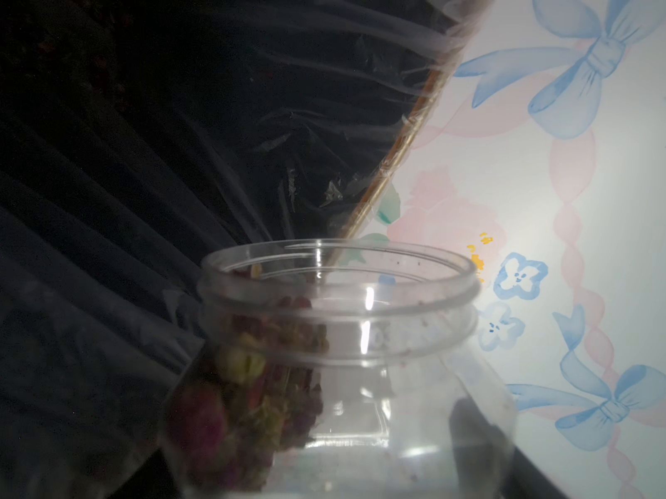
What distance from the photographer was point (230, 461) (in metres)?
0.070

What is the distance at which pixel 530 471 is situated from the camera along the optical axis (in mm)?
60

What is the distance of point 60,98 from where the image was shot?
18.6 cm

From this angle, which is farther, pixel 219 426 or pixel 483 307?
pixel 483 307

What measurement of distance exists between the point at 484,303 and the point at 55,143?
440mm

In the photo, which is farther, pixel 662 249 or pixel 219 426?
pixel 662 249

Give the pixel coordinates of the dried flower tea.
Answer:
[249, 389]

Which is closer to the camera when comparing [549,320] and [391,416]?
[391,416]

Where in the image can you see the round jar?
[339, 302]

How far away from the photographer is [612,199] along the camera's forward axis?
299mm

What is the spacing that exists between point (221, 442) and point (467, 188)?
13.49 inches

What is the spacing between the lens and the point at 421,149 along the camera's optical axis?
33.5 cm

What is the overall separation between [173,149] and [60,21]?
8.3 centimetres

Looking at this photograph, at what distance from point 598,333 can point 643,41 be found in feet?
0.981

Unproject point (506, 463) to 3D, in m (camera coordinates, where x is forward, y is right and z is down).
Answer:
(0.063, 0.040, 0.046)

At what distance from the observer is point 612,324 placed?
333 mm

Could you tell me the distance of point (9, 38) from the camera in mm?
161

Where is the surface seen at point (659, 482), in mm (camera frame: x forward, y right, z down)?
(368, 447, 296)

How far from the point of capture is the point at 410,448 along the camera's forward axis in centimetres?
6.7
